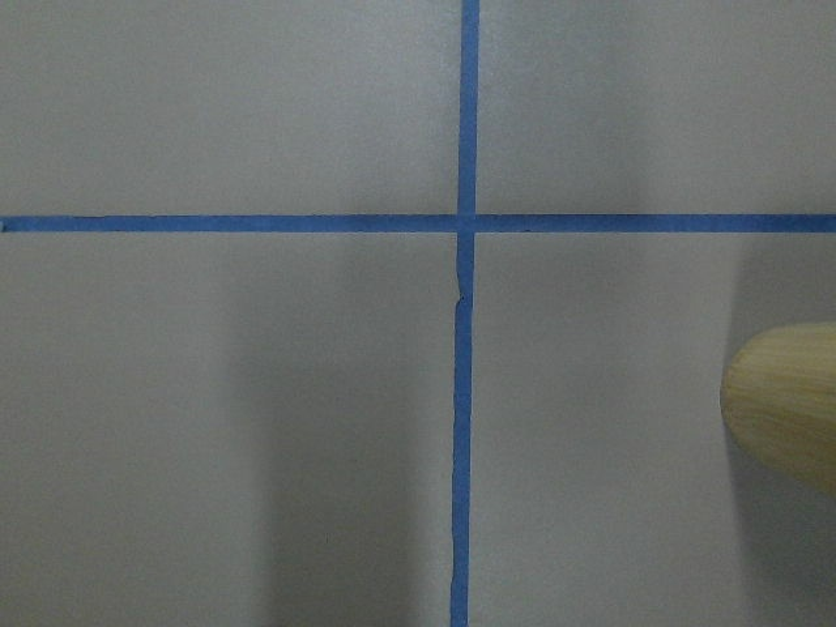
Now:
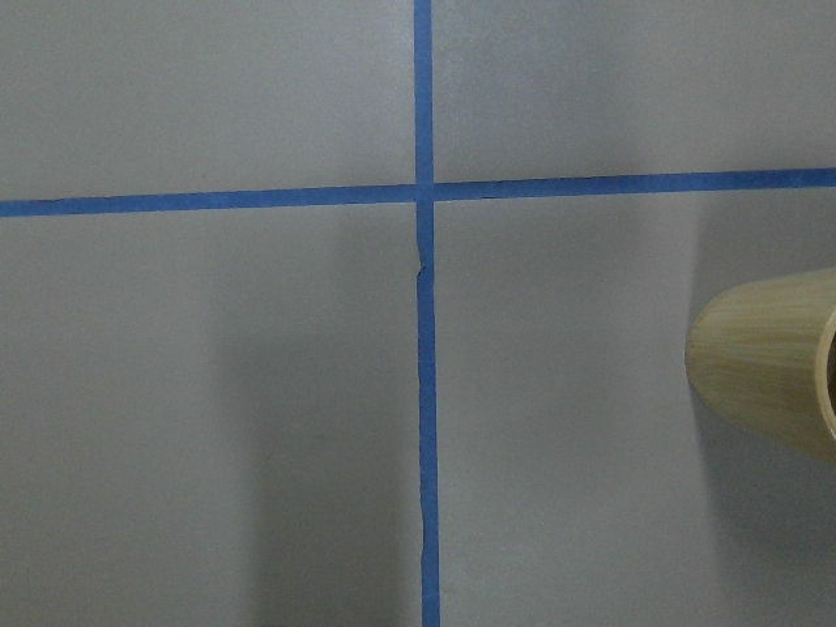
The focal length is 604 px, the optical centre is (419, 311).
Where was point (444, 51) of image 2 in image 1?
[490, 84]
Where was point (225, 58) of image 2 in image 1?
[272, 83]
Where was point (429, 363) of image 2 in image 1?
[464, 393]
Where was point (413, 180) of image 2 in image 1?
[455, 211]
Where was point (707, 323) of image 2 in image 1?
[745, 365]
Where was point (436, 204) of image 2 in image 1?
[477, 235]
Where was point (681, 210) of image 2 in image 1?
[721, 251]
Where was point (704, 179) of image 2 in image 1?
[745, 220]
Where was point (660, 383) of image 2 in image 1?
[694, 421]
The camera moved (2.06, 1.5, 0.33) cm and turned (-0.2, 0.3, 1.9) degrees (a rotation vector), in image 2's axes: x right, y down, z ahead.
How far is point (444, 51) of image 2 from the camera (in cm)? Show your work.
In image 1: (490, 84)
Lens distortion: small
Without the rotation = (490, 84) rotated by (0.2, -0.3, -1.9) degrees = (479, 80)
Parallax in x = 479 - 444 = 35 px
Pixels from centre = 479 - 419 = 60 px
Depth = (focal length * move right - pixels from centre * move ahead) / parallax = (604 * 2.06 - 60 * 0.33) / 35 = (1244.24 - 19.8) / 35 = 1224.44 / 35 = 35.0 cm
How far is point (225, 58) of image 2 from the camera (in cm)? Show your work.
In image 1: (272, 83)
Lens distortion: small
Without the rotation = (272, 83) rotated by (0.2, -0.3, -1.9) degrees = (261, 85)
Parallax in x = 261 - 225 = 36 px
Pixels from centre = 261 - 419 = -158 px
Depth = (focal length * move right - pixels from centre * move ahead) / parallax = (604 * 2.06 - (-158) * 0.33) / 36 = (1244.24 - (-52.14)) / 36 = 1296.38 / 36 = 36.0 cm
